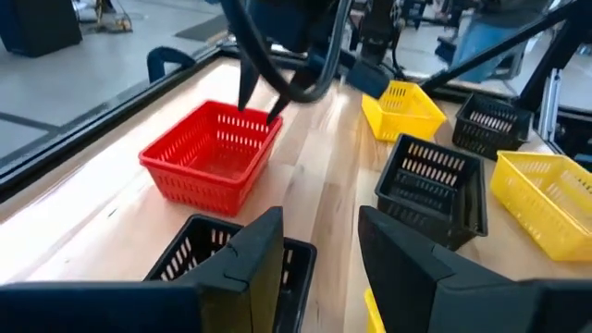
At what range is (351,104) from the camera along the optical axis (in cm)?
61.7

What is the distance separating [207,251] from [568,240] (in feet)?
1.24

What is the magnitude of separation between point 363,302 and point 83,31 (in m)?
4.41

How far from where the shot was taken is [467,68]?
0.67 metres

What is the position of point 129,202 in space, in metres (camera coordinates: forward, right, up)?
(0.336, -0.191, -0.037)

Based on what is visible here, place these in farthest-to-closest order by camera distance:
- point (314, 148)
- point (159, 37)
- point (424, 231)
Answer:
1. point (159, 37)
2. point (314, 148)
3. point (424, 231)

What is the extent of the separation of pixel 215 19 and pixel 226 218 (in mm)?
4309

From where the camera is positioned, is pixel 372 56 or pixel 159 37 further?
pixel 159 37

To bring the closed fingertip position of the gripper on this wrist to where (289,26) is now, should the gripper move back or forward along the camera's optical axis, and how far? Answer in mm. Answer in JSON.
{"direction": "forward", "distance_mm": 138}

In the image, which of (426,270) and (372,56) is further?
(372,56)

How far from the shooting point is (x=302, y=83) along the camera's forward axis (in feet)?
0.94

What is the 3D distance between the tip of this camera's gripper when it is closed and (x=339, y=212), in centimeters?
26.1

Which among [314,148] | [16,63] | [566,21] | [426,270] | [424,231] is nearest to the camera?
[426,270]

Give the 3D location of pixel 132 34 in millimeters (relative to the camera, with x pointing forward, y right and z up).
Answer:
(3538, -1973, 1605)

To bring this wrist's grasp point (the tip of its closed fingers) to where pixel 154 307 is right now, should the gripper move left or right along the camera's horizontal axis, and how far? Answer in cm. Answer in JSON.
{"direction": "left", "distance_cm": 2.7}

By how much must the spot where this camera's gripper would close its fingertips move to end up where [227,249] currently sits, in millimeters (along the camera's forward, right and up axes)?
(-38, -27, 0)

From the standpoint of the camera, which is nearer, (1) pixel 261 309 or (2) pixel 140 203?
(1) pixel 261 309

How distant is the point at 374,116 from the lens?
52.5 cm

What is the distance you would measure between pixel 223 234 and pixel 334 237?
12.8 cm

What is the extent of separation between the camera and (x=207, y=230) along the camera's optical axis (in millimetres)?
262

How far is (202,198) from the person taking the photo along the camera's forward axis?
32.0 centimetres

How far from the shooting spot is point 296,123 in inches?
20.73

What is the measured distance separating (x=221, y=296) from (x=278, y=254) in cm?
4.8

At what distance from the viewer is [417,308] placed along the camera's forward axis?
6.6cm

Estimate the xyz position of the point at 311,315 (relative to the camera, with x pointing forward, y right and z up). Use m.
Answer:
(0.259, 0.011, -0.128)

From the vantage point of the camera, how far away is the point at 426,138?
0.51 metres

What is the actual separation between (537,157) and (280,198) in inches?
14.83
